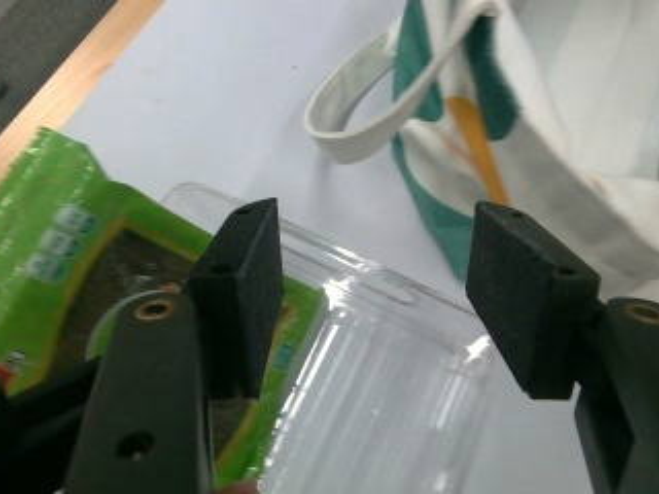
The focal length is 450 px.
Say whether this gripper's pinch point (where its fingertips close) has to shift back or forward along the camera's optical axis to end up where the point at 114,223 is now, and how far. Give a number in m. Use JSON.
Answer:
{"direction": "forward", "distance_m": 0.061}

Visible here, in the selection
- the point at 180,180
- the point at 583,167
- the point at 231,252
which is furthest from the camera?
the point at 180,180

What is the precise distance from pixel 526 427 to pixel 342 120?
21.4 centimetres

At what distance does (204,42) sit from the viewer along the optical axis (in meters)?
0.340

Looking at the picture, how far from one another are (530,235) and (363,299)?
0.172m

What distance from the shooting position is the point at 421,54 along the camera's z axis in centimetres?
27.6

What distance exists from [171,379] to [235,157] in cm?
25.6

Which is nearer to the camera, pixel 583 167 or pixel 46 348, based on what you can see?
pixel 46 348

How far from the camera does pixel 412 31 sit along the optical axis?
0.279 meters

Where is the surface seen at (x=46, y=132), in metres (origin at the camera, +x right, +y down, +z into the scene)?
(-0.104, -0.042, 0.168)

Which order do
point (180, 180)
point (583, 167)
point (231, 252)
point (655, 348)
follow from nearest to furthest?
1. point (655, 348)
2. point (231, 252)
3. point (583, 167)
4. point (180, 180)

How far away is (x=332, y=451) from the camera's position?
0.229 metres

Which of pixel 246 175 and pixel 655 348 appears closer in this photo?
pixel 655 348

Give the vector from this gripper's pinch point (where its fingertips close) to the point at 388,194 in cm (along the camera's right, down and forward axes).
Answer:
(2.8, -2.8, 17.2)

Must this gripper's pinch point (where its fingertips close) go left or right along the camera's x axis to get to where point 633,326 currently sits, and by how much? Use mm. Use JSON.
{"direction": "right", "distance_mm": 39}

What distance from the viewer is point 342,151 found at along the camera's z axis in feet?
0.722

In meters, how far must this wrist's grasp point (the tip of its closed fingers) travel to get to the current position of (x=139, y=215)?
0.105

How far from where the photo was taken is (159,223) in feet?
0.586

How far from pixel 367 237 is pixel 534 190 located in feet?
0.375

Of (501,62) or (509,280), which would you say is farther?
(501,62)

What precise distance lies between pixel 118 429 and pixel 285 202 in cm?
23.7

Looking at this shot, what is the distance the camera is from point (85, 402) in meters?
0.074

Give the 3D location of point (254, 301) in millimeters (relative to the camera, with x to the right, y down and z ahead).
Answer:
(-15, 11, 88)

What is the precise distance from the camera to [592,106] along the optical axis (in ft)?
0.924

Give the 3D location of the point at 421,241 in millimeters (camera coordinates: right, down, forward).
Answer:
(55, -3, 266)

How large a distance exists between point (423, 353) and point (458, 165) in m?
0.104

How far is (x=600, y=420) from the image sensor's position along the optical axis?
0.068 metres
